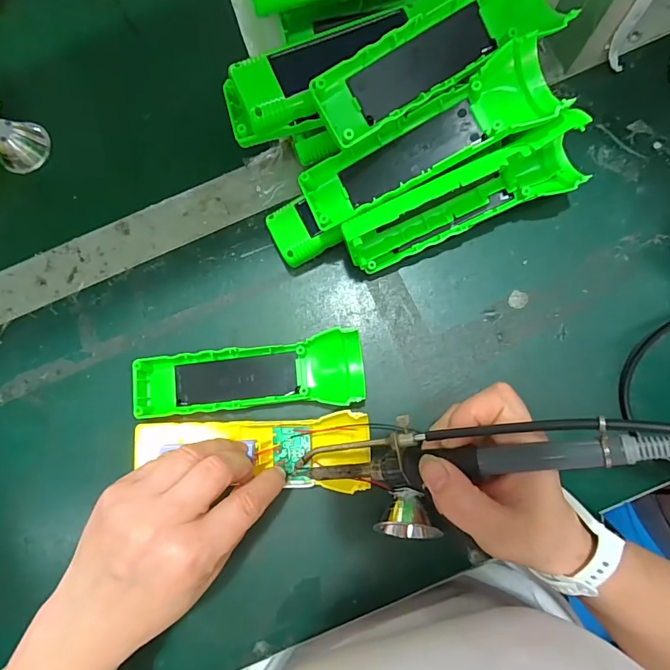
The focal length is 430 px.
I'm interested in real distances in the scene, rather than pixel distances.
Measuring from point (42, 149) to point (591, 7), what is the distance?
1.387ft

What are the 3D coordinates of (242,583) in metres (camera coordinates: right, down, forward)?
(-0.065, 0.176, 0.306)

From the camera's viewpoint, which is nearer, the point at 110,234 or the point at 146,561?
the point at 146,561

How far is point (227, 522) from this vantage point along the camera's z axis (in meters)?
0.22

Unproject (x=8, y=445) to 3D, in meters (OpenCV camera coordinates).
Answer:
(-0.246, 0.083, 0.325)

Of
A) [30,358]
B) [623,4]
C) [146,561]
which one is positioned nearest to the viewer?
[146,561]

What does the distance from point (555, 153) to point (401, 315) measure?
15.6 cm

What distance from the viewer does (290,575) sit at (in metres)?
0.30

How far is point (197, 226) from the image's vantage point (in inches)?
13.25

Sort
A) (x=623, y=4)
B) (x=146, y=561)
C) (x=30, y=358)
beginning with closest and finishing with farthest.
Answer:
(x=146, y=561) → (x=623, y=4) → (x=30, y=358)

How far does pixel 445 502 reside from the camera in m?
0.22

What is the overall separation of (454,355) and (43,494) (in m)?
0.32

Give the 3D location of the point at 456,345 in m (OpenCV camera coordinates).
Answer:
(0.090, 0.008, 0.319)

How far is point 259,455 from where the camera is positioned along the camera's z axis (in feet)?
0.94

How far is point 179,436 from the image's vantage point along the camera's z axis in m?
0.30

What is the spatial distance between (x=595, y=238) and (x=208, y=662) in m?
0.41

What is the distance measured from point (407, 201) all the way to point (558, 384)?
0.17 m

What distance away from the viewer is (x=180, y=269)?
1.094 ft

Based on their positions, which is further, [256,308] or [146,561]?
[256,308]

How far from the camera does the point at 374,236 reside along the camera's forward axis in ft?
0.99

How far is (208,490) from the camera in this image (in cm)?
22.3

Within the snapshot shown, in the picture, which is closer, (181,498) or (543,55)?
(181,498)

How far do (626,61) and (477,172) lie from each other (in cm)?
18.5
